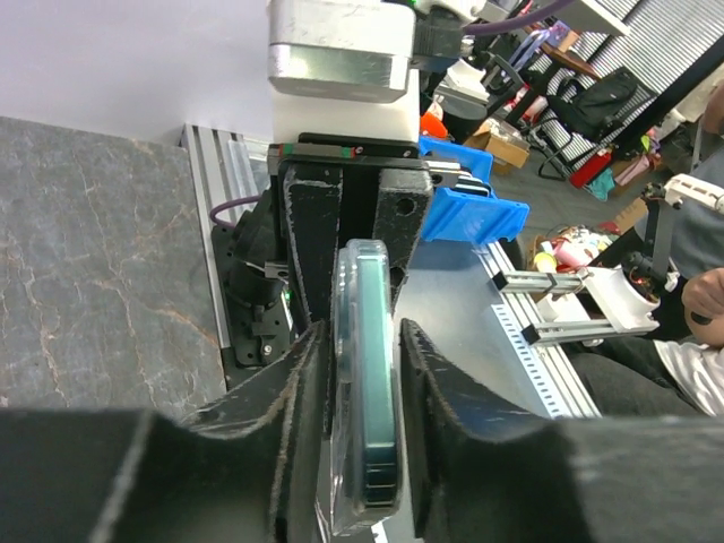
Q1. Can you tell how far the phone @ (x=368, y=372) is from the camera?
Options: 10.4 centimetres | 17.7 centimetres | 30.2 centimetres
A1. 10.4 centimetres

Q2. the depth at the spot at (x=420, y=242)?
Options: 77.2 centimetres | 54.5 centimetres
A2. 77.2 centimetres

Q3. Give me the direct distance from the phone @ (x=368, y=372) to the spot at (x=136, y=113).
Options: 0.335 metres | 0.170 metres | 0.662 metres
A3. 0.662 metres

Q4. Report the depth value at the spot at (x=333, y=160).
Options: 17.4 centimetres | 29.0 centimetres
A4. 17.4 centimetres

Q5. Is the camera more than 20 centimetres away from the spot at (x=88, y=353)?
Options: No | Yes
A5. Yes

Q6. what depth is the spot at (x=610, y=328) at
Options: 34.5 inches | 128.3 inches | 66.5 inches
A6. 34.5 inches

